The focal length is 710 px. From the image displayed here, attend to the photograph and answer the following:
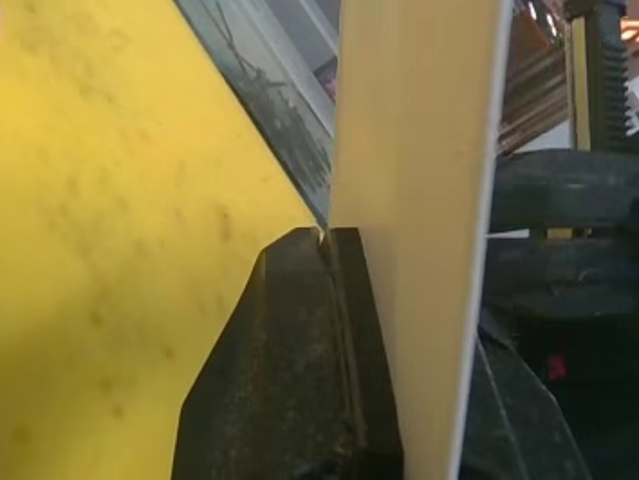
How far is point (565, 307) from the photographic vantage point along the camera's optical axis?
0.130 metres

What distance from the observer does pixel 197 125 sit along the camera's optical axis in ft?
1.049

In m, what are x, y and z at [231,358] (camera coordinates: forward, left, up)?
(0.068, 0.008, -0.011)

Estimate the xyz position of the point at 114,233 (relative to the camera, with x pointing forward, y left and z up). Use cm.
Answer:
(22.6, 6.6, 0.2)

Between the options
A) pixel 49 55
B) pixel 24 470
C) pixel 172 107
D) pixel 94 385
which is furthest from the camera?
pixel 172 107

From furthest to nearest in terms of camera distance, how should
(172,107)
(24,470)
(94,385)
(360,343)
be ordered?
1. (172,107)
2. (94,385)
3. (24,470)
4. (360,343)

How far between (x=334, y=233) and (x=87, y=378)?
0.124m

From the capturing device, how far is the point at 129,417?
190 mm

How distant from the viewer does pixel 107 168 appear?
0.242 m

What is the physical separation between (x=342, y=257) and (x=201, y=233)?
0.202m

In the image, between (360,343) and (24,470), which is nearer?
(360,343)

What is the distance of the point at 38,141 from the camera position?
0.218m

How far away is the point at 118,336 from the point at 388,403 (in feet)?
0.510

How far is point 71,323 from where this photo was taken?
0.190 meters

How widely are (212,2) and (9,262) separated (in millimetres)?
265

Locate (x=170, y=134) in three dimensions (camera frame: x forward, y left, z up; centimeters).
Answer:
(29.3, 6.2, 4.4)

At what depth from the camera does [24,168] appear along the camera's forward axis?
0.675 ft

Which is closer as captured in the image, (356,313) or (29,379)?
(356,313)

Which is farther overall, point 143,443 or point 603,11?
point 143,443

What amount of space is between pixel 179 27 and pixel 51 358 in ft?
0.761

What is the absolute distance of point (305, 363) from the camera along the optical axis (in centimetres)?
6.5

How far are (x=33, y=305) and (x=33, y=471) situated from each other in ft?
0.143

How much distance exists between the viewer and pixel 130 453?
0.604ft
